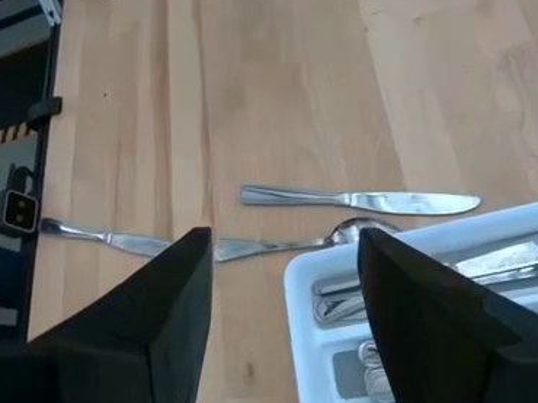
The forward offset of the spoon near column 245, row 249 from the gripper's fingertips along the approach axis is 30 cm.
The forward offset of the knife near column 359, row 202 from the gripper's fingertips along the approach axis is 29 cm.
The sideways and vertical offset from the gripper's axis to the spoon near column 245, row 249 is 1 cm left and 18 cm down.
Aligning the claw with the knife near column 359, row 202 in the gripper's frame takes 9 cm right and 13 cm down.
